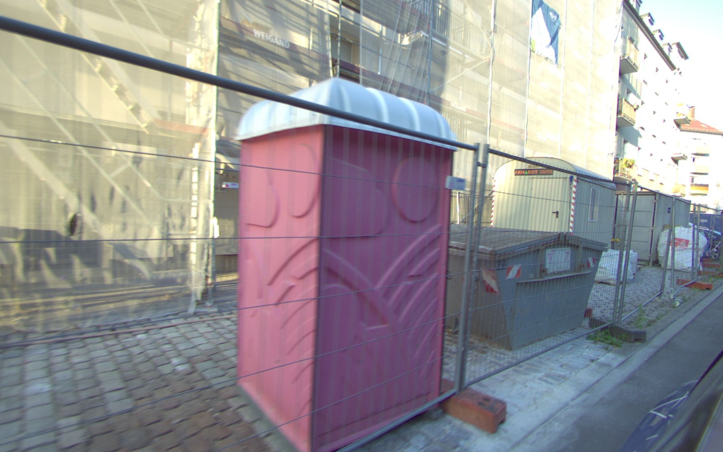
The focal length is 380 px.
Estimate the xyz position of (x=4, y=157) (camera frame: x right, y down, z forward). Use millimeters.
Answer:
(-5484, -1008, 5745)

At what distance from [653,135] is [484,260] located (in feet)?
118

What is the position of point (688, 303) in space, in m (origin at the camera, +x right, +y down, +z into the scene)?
(6.12, 1.40, 7.26)

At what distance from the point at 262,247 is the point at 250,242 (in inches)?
8.2

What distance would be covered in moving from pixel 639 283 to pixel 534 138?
7326 millimetres

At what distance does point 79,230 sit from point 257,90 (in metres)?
3.94

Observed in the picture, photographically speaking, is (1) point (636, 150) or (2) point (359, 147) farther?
(1) point (636, 150)

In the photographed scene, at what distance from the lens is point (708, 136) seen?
58.7 metres

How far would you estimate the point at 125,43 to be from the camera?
1.18 m

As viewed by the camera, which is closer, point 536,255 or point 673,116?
point 536,255

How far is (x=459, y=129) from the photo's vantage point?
2.74 m

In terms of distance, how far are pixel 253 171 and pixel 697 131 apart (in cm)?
7704

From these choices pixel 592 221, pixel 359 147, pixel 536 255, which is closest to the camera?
pixel 359 147

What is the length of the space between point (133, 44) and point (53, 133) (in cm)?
631

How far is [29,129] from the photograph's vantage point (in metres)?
5.65

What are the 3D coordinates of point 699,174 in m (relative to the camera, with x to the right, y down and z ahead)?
(51.72, -7.64, 59.09)

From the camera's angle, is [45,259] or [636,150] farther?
[636,150]

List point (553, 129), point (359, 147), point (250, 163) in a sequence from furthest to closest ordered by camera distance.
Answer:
point (553, 129) > point (250, 163) > point (359, 147)

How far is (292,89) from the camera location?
1555mm

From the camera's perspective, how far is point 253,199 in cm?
285

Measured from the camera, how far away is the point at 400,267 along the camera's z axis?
532cm

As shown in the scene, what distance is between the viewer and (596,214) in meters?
10.3

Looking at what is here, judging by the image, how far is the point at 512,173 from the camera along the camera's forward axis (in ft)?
34.0
